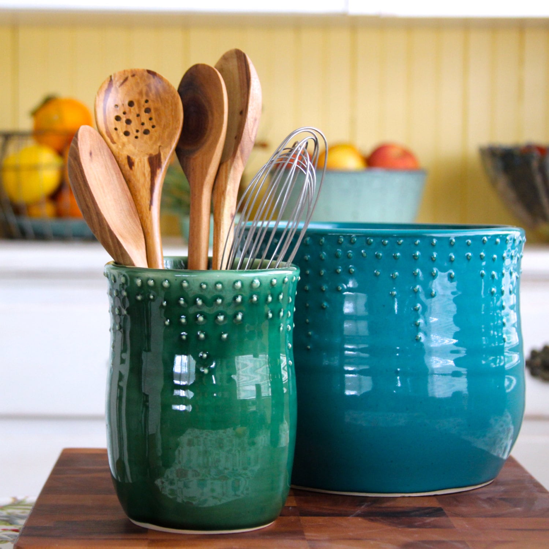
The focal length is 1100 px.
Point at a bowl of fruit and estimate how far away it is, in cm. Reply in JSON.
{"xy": [369, 184], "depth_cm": 182.2}
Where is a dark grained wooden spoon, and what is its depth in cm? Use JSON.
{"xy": [235, 143], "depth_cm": 74.6}
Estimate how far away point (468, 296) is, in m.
0.766
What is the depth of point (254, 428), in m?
0.692
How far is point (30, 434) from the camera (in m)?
1.798
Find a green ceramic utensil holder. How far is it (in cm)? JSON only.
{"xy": [201, 396], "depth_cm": 68.5}
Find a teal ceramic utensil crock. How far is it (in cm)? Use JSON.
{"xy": [406, 357], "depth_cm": 75.9}
